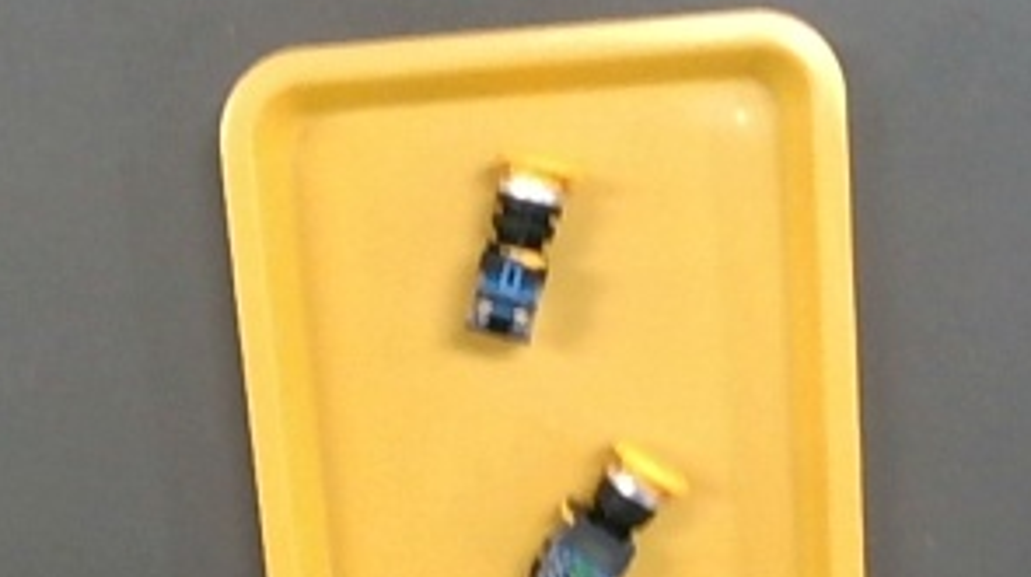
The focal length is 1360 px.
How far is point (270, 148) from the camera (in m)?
0.589
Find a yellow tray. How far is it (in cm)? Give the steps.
Position in the image: (424, 445)
Endpoints: (254, 432), (854, 386)
Apparent span = √((854 - 254)² + (432 - 386)²) = 602 px
Real span ≈ 26.5 cm
Distance = focal length · real span / apparent span = 1360 · 26.5 / 602 = 59.9 cm
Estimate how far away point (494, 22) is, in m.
0.593
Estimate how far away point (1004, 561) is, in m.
0.627
